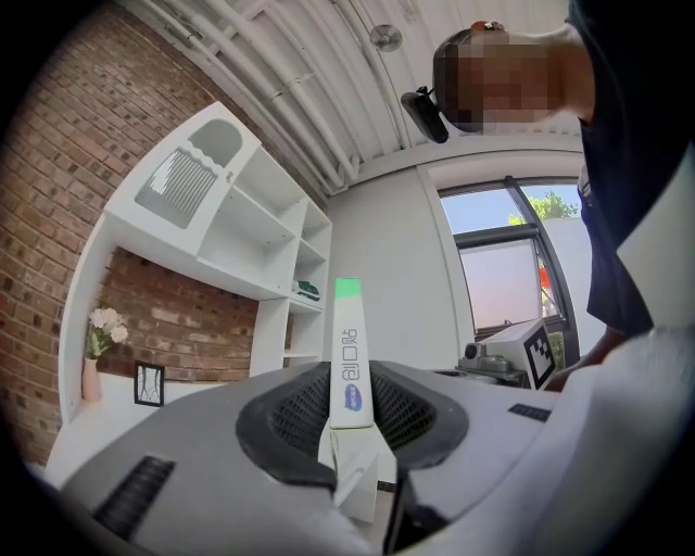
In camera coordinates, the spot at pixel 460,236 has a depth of 130.6 cm.
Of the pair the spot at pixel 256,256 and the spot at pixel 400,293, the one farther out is the spot at pixel 400,293.
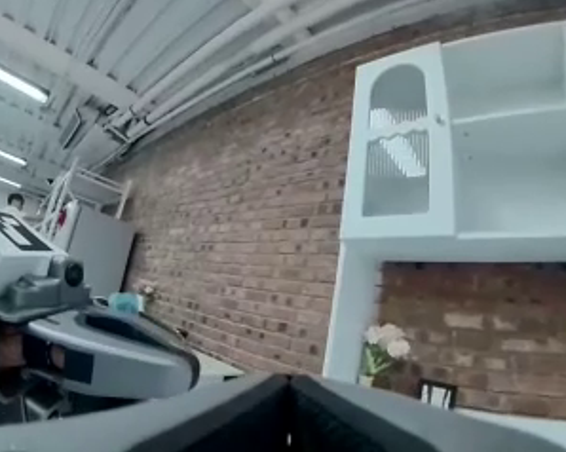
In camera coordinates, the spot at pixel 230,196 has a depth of 177.8 cm.
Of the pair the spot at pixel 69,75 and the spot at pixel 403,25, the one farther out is the spot at pixel 69,75.
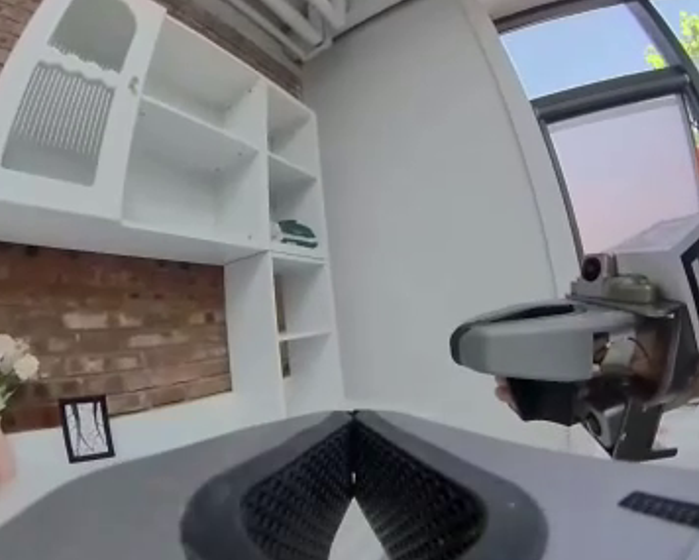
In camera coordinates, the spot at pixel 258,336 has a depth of 86.6 cm.
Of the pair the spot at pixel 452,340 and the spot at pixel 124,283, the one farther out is the spot at pixel 124,283.
